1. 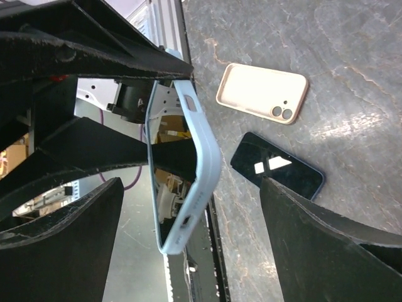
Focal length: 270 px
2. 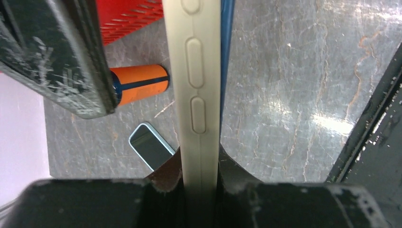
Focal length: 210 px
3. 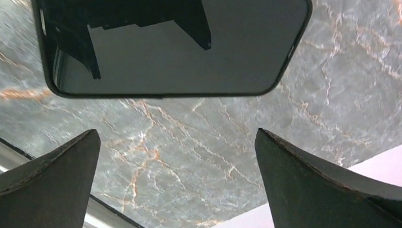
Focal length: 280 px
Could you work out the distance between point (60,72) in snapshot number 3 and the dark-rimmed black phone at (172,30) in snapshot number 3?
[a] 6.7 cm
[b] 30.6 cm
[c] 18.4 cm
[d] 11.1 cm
a
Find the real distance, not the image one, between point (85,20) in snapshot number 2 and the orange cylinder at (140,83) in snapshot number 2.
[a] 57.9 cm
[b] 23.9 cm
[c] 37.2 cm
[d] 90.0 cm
b
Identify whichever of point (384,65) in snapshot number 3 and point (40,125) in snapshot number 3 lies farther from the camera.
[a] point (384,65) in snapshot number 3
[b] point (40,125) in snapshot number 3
a
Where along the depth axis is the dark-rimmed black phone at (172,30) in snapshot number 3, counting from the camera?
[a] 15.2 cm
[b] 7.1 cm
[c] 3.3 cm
a
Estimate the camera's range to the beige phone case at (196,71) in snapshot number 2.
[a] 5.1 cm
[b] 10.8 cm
a
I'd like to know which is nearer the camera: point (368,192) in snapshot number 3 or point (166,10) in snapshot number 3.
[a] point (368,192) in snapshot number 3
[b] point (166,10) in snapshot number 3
a
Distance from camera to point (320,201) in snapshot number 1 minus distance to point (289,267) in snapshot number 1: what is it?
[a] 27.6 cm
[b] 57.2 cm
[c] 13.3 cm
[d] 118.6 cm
a
